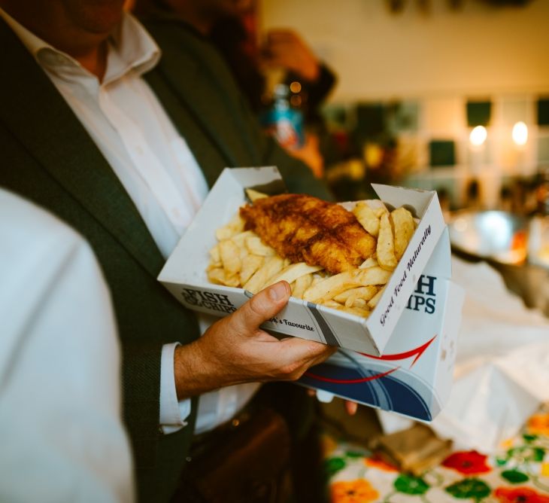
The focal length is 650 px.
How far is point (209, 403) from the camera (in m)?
0.81
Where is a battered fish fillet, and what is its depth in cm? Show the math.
Position in the image: (310, 231)
Opposite edges: (241, 208), (372, 252)
Apparent size = sqrt((372 - 241)**2 + (252 - 208)**2) = 138 px
Real size ~ 14.1 cm
Depth = focal length * real size / apparent size = 650 * 14.1 / 138 = 66.4 cm
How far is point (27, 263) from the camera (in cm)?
40.7
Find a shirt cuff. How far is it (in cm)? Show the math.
Position in the image: (170, 394)
Opposite edges: (166, 344), (174, 432)
Apparent size = sqrt((174 - 166)**2 + (432 - 344)**2) = 88 px
Real size ~ 9.8 cm
Depth = focal length * real size / apparent size = 650 * 9.8 / 88 = 72.4 cm
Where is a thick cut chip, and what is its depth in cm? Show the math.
Position in the image: (386, 244)
Opposite edges: (383, 213), (387, 269)
Apparent size = sqrt((387 - 383)**2 + (269 - 213)**2) = 56 px
Real size ~ 5.3 cm
Depth = focal length * real size / apparent size = 650 * 5.3 / 56 = 61.5 cm
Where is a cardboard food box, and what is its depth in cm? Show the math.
Position in the image: (298, 309)
Opposite edges: (172, 253), (447, 260)
Apparent size = sqrt((447 - 172)**2 + (260 - 253)**2) = 275 px
Real size ~ 27.0 cm
Depth = focal length * real size / apparent size = 650 * 27.0 / 275 = 63.8 cm
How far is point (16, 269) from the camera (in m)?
0.41
